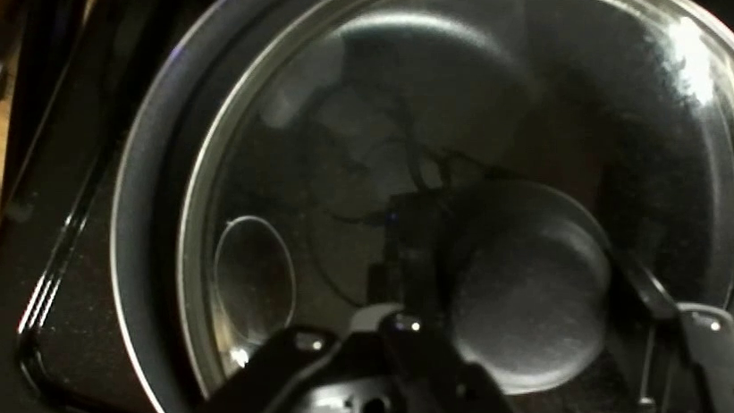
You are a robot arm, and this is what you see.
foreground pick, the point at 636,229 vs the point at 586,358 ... The point at 586,358
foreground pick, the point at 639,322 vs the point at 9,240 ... The point at 639,322
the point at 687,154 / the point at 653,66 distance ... 2.8 cm
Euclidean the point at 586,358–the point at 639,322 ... 1.5 cm
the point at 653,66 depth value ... 18.7 cm
